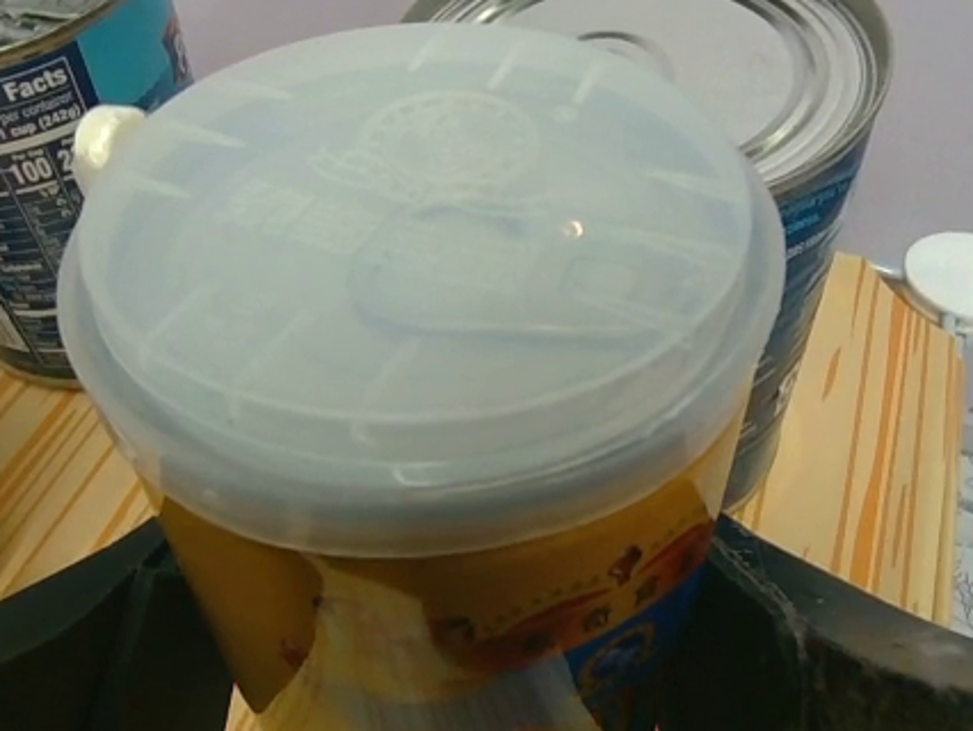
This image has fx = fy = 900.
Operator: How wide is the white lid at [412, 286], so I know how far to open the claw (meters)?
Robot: 0.061 m.
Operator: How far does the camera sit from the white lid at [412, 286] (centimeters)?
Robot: 7.1 cm.
